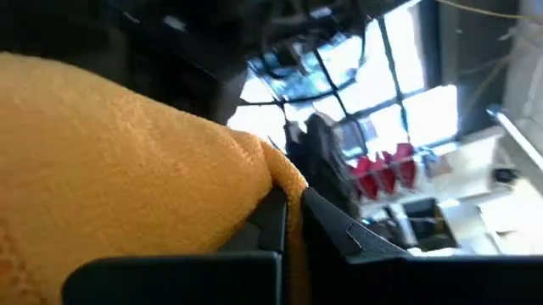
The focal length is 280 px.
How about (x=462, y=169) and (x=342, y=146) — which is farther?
(x=462, y=169)

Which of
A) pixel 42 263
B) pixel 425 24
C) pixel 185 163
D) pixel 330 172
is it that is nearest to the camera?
pixel 42 263

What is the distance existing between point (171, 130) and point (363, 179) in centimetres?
481.4

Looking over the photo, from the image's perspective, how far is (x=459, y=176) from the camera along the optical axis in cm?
422.3

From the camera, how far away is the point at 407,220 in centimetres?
298.5

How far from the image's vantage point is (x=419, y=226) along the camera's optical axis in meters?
2.969

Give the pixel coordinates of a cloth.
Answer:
(110, 161)

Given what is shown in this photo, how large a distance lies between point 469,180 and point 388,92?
6.057 feet

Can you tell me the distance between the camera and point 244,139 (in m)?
0.098

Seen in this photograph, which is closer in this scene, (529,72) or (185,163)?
(185,163)

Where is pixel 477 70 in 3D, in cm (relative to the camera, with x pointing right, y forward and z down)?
(273.7, 363.2, -109.0)

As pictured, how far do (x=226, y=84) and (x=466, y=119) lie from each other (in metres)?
5.020

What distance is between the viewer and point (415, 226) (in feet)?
9.770

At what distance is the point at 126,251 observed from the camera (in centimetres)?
6.8

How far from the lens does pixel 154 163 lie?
0.075 m

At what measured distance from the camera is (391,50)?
11.587ft

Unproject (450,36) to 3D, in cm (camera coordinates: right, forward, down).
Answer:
(220.0, 334.6, -143.0)

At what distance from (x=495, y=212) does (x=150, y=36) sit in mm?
4971
